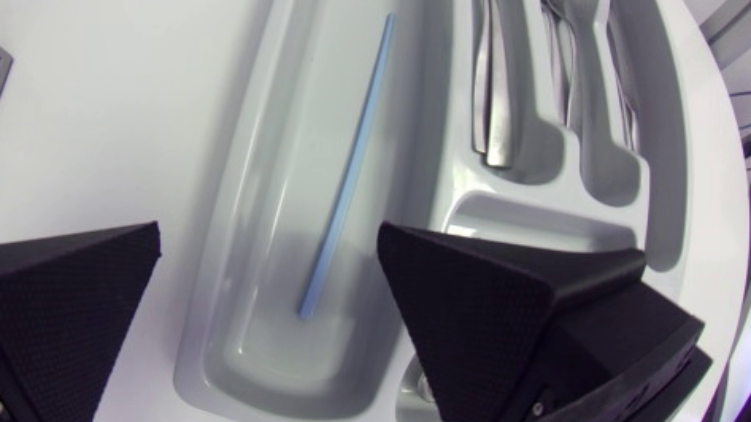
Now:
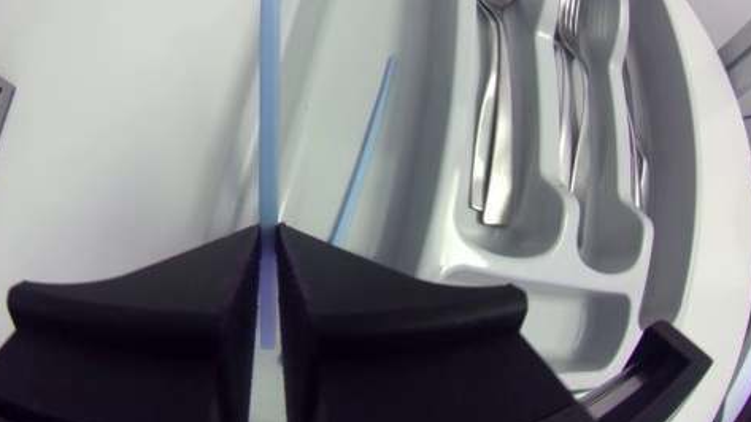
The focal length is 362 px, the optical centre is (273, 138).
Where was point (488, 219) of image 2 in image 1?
[491, 161]
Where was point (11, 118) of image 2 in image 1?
[9, 89]
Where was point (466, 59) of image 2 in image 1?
[463, 6]
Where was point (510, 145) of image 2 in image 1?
[506, 93]
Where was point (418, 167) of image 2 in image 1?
[424, 109]
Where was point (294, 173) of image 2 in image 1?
[304, 120]
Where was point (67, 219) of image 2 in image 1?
[70, 182]
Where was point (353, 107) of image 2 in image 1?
[357, 59]
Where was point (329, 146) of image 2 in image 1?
[336, 95]
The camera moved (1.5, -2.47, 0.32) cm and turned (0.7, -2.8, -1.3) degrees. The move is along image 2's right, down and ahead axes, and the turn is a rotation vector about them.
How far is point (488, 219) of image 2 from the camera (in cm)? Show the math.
Same point in image 1: (491, 161)
Lens distortion: too large to triangulate
Depth ≈ 16.1 cm
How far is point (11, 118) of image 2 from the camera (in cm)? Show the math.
Same point in image 1: (9, 89)
Lens distortion: too large to triangulate
Depth ≈ 22.7 cm
